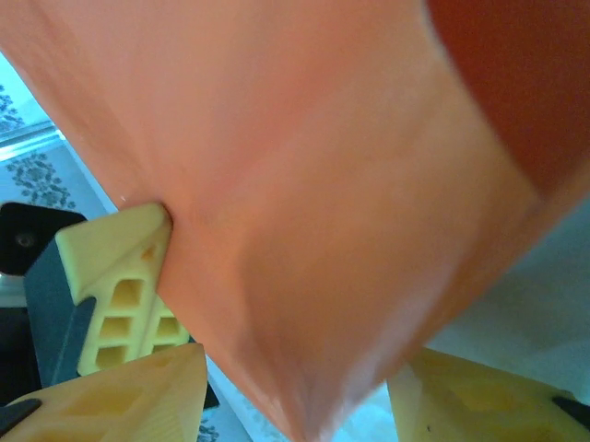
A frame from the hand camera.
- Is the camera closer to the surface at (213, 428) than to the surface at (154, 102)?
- No.
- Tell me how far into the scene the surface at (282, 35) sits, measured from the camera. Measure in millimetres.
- The surface at (282, 35) sits about 79 millimetres away.
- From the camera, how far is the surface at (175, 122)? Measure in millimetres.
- I'd estimate 115 millimetres.
